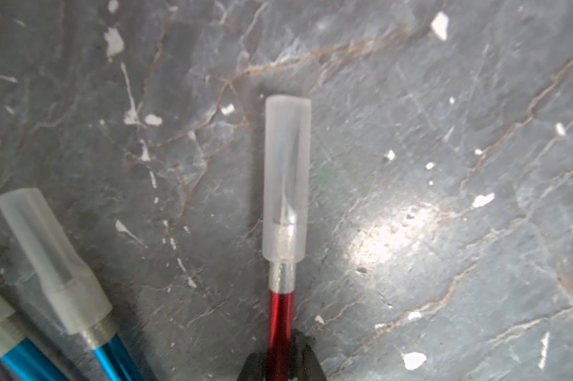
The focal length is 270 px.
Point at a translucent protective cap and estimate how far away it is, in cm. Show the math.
Pixel: (281, 223)
Edges: (264, 178), (308, 179)
Span in pixels = √((308 − 264)² + (179 − 178)²) = 44 px
Physical span ≈ 1.2 cm
Distance = focal length × physical span ÷ span in pixels = 270 × 1.2 ÷ 44 = 7.4 cm
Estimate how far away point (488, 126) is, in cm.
7.6
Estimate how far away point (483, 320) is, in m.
0.091
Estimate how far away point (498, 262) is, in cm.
8.6
